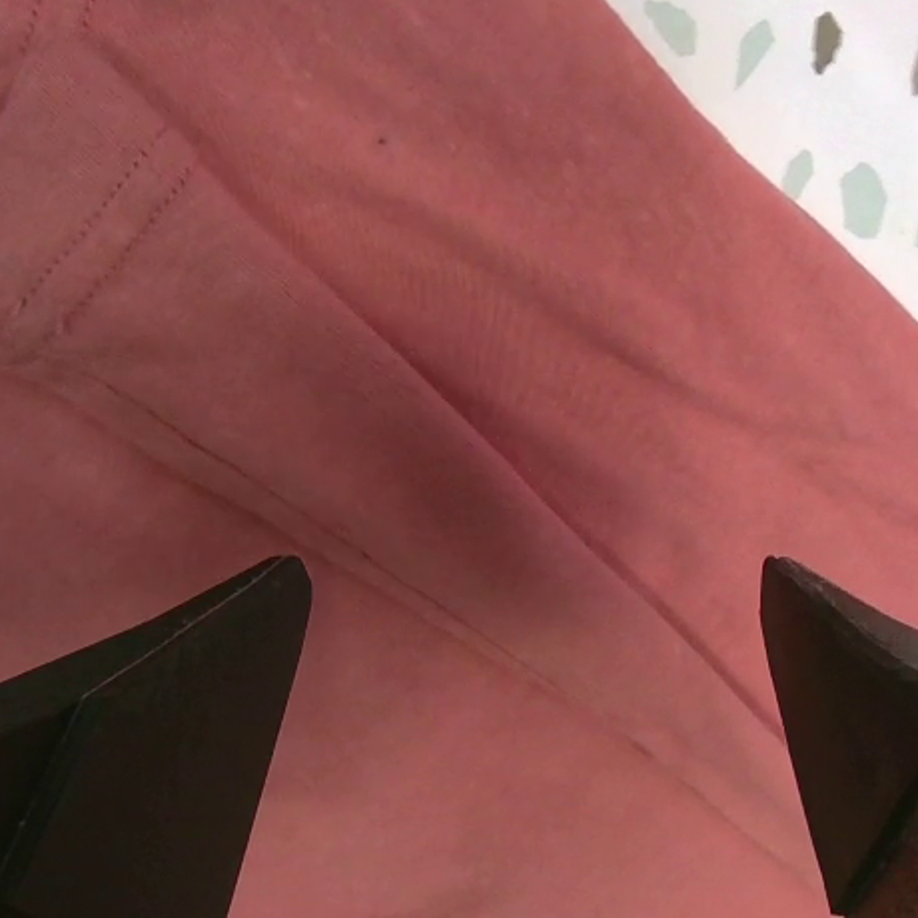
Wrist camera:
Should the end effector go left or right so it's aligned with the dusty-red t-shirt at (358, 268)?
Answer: left
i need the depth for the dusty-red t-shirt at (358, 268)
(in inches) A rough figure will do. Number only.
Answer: 6
